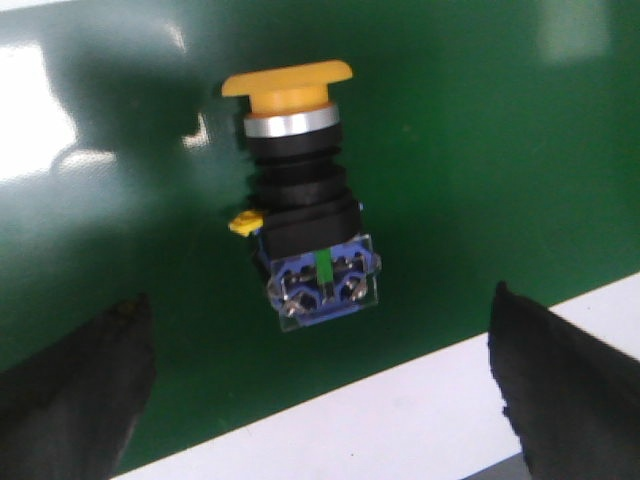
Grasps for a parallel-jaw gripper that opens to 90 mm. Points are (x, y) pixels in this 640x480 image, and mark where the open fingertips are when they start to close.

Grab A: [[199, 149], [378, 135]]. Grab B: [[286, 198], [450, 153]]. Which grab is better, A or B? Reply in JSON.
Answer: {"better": "A", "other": "finger_hits_object"}

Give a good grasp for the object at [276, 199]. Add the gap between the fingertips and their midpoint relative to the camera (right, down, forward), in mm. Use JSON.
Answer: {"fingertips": [[214, 165], [372, 149]], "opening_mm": 54, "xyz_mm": [-9, -21, 167]}

